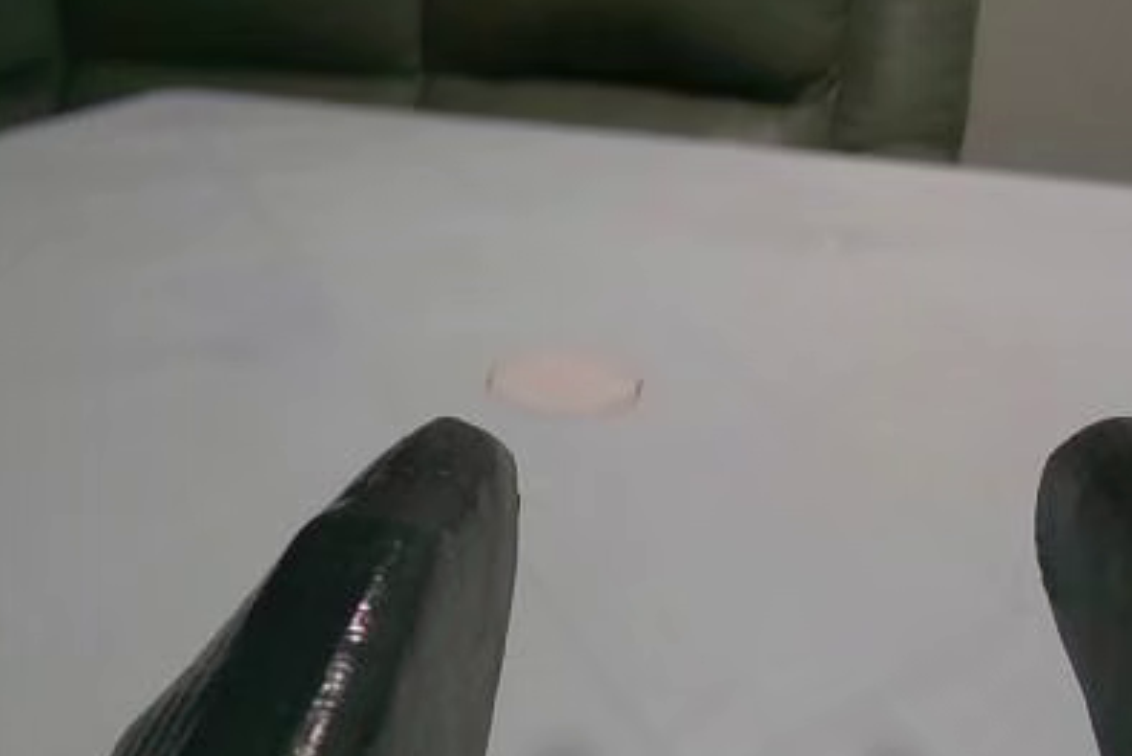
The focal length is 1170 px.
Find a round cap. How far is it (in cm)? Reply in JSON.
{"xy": [567, 383], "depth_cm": 36.7}
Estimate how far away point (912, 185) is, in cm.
79.5
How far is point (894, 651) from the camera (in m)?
0.253
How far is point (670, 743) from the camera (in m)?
0.220
